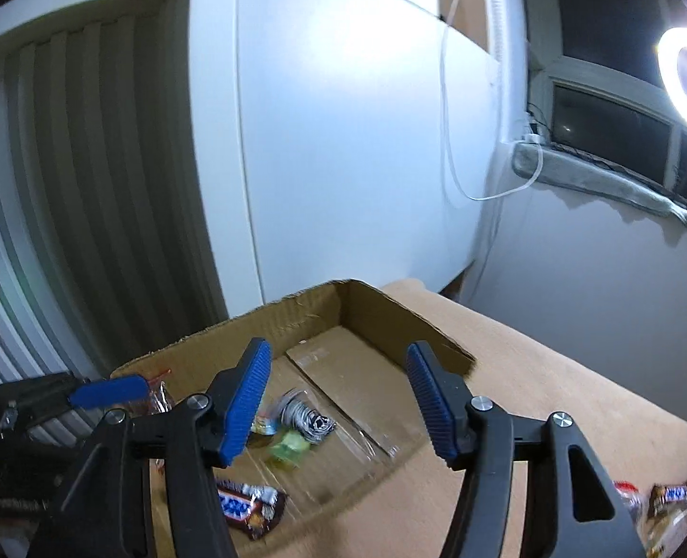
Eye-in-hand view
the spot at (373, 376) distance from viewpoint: 26.3 cm
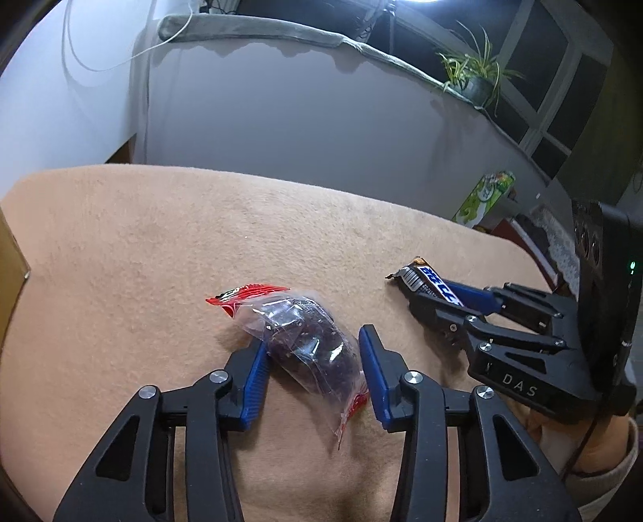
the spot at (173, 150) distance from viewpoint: 52.7 cm
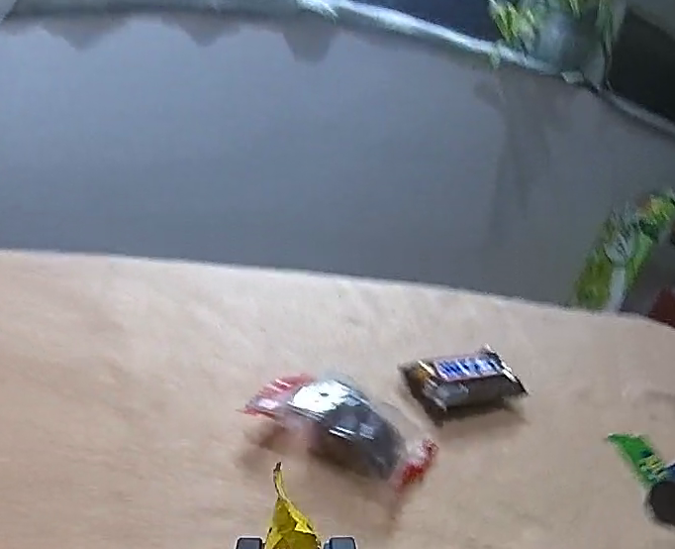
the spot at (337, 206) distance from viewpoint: 88.9 cm
